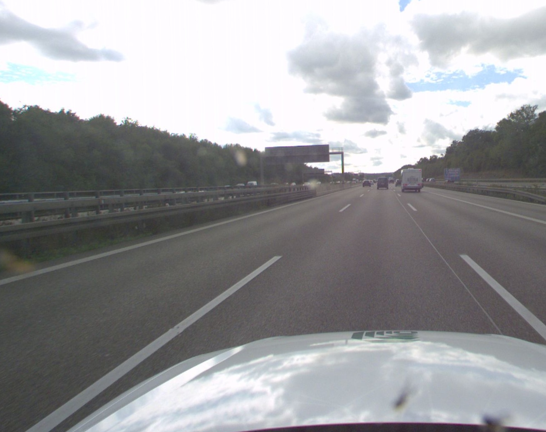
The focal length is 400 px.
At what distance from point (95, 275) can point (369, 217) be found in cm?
1040

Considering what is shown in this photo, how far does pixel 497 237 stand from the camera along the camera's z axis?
915cm

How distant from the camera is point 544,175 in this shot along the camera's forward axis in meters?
64.7

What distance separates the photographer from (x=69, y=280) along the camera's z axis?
7693 millimetres

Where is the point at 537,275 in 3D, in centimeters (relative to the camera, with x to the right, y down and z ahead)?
(398, 94, 546)

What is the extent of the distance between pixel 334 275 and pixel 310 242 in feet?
12.2

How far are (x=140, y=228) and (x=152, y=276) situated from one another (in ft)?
22.9

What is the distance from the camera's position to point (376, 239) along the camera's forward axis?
10109 millimetres

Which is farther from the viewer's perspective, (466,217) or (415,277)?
(466,217)

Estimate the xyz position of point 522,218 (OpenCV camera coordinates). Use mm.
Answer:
(9043, 198, 13128)

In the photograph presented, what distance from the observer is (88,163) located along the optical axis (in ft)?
264

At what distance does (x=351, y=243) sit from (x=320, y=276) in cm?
334

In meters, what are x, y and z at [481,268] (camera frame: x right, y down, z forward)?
(3.45, 0.91, 6.21)

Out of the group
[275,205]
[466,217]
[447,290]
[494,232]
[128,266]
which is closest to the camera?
[447,290]

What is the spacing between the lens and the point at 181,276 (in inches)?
285

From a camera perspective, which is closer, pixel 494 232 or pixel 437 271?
pixel 437 271

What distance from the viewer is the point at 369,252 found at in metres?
8.39

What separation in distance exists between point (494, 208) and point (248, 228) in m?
12.3

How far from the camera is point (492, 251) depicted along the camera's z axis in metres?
7.57

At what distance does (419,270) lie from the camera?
21.0ft

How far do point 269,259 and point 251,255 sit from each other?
65 cm

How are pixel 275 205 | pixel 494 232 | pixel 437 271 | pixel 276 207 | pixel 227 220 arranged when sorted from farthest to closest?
1. pixel 275 205
2. pixel 276 207
3. pixel 227 220
4. pixel 494 232
5. pixel 437 271

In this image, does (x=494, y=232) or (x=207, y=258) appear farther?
(x=494, y=232)
